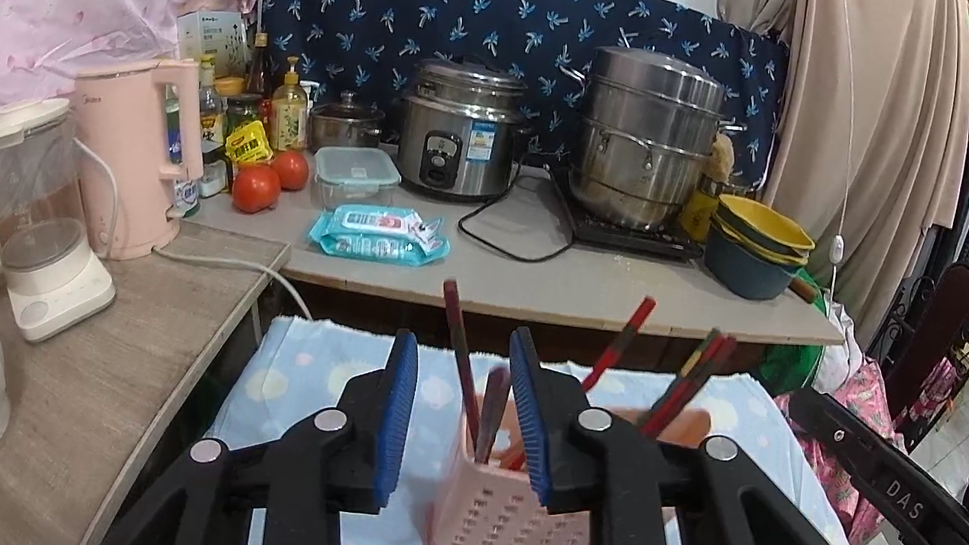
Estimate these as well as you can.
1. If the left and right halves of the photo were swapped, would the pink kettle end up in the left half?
No.
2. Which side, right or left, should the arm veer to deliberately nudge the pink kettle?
Left.
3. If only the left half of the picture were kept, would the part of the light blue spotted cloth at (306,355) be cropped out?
No.
